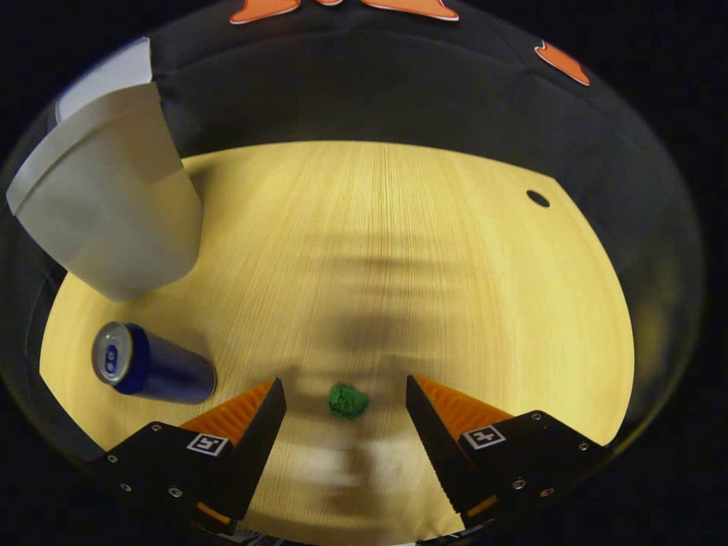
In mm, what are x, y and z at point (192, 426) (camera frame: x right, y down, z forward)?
(-77, 81, 71)

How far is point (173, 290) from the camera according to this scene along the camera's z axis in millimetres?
218

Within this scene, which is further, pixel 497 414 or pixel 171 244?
pixel 171 244

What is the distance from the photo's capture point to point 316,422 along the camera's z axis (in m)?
0.15

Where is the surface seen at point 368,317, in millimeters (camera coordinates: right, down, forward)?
(4, 44, 211)

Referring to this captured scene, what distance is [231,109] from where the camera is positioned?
1.137 feet

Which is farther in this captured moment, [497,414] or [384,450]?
[384,450]

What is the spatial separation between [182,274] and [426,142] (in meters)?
0.48

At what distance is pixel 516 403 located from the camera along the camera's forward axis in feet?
0.53

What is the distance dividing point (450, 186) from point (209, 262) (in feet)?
1.14

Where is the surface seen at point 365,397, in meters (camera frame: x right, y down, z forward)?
(0.004, 0.109, 0.169)

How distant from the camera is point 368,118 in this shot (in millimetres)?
378

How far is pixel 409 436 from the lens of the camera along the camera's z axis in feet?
0.49

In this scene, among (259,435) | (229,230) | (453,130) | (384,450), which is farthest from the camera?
(453,130)

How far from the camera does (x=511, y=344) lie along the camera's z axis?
0.647 feet

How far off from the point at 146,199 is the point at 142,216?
0.02m

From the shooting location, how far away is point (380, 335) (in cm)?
20.2

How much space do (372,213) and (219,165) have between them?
34.6 cm

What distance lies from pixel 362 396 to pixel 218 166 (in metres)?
0.50

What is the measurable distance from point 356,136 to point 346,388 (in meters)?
0.47

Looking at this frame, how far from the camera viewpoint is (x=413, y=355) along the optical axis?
0.19 meters

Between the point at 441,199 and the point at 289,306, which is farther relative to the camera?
the point at 441,199

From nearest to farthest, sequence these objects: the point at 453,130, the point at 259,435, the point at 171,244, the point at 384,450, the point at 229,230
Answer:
the point at 259,435 → the point at 384,450 → the point at 171,244 → the point at 229,230 → the point at 453,130
